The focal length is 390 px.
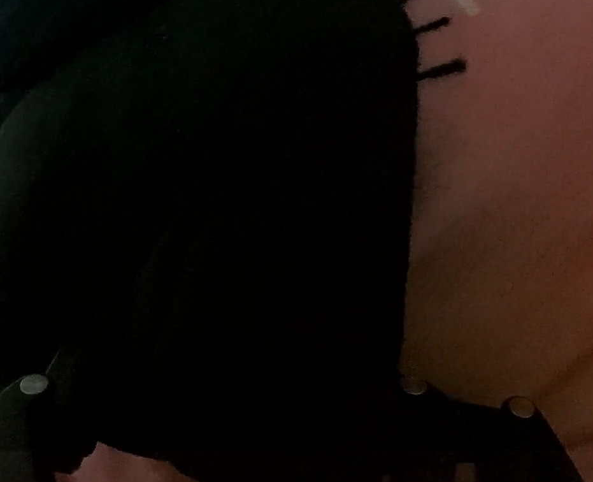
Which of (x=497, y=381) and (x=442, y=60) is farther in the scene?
(x=442, y=60)

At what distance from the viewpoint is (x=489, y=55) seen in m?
0.099

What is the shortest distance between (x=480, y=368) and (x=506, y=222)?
0.037 metres

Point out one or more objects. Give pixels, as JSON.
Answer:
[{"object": "garment", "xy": [189, 154]}]

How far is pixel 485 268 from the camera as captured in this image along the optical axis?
0.302ft

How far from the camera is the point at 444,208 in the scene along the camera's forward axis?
0.326 feet

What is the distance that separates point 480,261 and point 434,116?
43mm

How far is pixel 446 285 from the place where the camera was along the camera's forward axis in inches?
3.79

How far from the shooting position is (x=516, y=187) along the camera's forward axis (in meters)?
0.090

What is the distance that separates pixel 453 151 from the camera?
0.329ft

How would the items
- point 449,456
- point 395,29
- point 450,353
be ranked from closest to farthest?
1. point 449,456
2. point 450,353
3. point 395,29

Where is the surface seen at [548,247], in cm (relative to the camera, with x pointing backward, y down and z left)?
(-8.5, 0.3, -6.5)

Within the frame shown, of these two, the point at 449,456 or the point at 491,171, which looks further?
the point at 491,171

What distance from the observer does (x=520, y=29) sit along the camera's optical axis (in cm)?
9.5

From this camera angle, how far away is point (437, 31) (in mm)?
110

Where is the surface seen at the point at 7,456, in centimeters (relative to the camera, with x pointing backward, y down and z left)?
(-4.9, 4.2, 5.0)

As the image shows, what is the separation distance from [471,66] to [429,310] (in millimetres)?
71

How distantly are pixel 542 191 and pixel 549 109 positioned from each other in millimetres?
24
